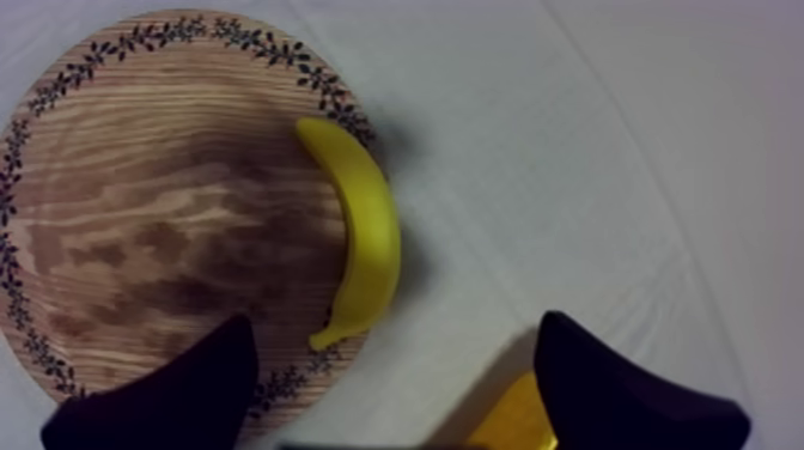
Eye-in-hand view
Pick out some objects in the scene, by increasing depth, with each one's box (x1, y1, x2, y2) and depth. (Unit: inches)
1. round wooden plate: [0, 11, 373, 433], 10.9 in
2. yellow banana: [296, 118, 401, 351], 11.1 in

